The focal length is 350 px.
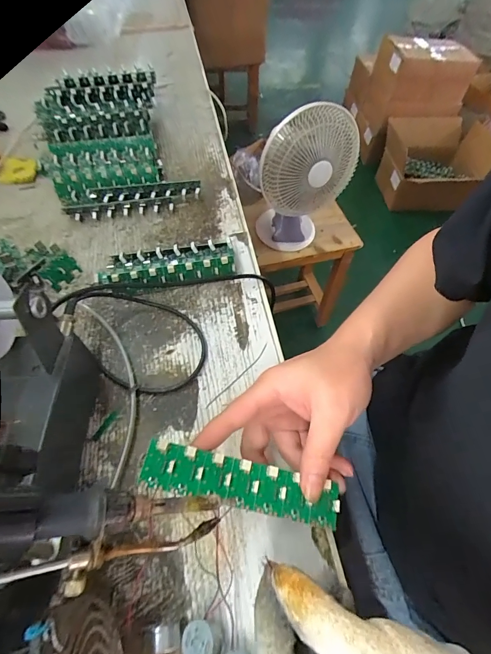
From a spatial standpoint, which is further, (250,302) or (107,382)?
(250,302)

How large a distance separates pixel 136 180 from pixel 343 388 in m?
0.394

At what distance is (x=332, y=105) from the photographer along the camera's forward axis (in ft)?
2.039

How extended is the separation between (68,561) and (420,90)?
1.749 m

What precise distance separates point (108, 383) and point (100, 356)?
0.033 metres

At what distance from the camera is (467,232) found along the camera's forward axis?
317mm

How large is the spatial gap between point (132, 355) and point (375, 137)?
1534 mm

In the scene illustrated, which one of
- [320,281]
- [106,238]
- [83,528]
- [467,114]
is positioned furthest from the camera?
[467,114]

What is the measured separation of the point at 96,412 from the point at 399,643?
26.8cm

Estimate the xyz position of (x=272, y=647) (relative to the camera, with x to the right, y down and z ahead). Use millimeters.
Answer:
(14, 164, 178)

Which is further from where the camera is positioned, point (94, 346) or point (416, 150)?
point (416, 150)

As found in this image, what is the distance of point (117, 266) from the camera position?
390 mm

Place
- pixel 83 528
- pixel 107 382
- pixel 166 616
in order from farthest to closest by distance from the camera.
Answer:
pixel 107 382, pixel 166 616, pixel 83 528

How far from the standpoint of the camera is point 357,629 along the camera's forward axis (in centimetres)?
16.5

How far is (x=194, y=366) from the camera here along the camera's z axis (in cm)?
34.5

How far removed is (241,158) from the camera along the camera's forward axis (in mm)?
1190

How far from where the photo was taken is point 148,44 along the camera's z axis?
0.798m

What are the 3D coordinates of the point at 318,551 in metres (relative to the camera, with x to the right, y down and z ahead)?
(0.054, 0.168, 0.261)

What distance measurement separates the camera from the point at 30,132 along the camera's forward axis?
0.497 m

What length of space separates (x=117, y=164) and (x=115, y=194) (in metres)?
0.056

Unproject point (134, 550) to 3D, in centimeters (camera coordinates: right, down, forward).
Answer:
(-5.5, 11.1, 17.3)

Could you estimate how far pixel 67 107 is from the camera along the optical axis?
1.589 feet

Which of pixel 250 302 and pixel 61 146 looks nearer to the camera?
pixel 250 302
